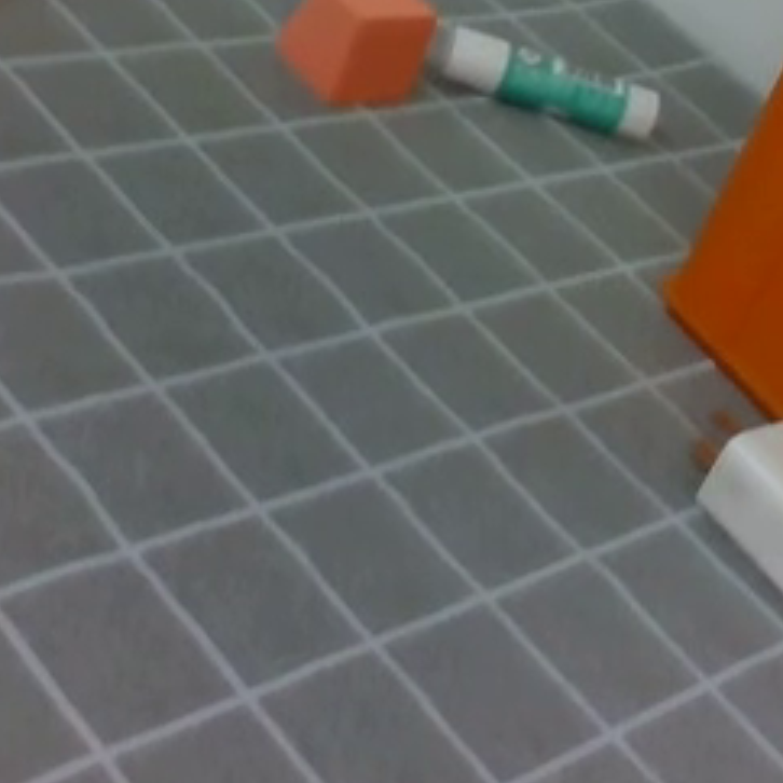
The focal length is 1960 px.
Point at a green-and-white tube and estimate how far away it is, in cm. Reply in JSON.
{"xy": [532, 79], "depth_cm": 72.3}
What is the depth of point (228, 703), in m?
0.446
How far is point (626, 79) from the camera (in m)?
0.777
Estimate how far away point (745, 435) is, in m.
0.563
